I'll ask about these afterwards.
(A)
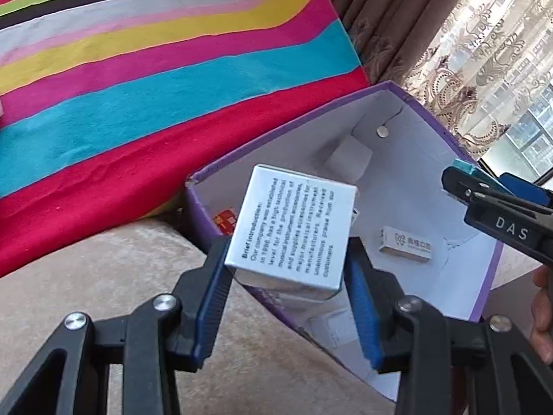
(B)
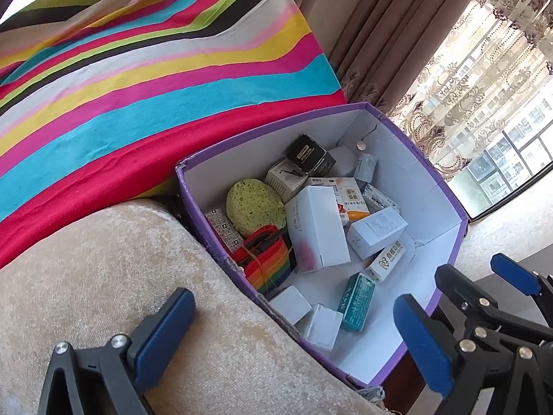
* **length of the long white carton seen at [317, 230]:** 86mm.
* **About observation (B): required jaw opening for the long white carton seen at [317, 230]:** 60mm.
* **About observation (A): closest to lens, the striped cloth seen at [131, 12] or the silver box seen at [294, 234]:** The silver box.
